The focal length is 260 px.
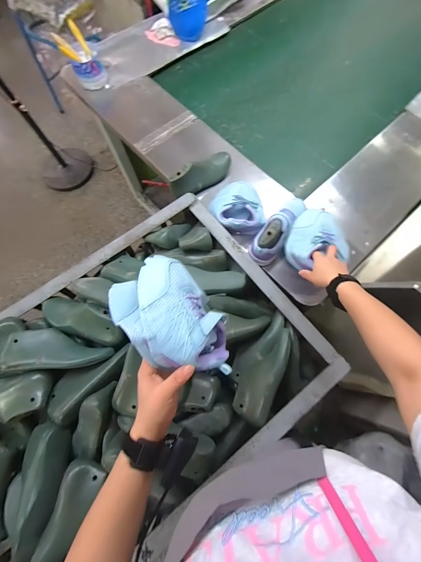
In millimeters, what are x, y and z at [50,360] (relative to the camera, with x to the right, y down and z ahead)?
(-337, 168, 571)

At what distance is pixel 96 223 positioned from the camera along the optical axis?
1.61 m

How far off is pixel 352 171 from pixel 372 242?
272mm

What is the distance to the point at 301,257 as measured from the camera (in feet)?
2.07

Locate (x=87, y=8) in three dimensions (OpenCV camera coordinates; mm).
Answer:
(-643, -1437, 1360)

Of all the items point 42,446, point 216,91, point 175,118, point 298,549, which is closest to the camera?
point 298,549

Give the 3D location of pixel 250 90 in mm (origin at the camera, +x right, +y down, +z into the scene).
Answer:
(159, -740, 981)

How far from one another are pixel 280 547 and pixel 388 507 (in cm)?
9.7

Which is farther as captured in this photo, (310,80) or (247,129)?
(310,80)

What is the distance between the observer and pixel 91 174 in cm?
166.4

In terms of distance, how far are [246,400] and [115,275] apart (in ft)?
1.41

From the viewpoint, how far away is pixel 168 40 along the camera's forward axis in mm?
1041

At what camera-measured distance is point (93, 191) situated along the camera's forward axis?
161.9cm

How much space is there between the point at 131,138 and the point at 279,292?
70.9 cm

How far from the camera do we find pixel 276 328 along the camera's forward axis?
633 mm

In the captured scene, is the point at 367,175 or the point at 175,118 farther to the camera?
the point at 175,118

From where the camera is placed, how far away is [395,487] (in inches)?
9.11

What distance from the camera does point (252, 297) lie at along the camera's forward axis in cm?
74.6

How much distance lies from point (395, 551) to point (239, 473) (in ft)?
0.72

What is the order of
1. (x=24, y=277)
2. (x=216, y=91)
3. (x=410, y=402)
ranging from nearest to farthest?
(x=410, y=402) < (x=216, y=91) < (x=24, y=277)

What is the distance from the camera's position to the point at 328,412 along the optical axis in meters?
1.23

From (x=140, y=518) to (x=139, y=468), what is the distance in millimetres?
66

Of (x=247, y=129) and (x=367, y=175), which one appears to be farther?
(x=247, y=129)
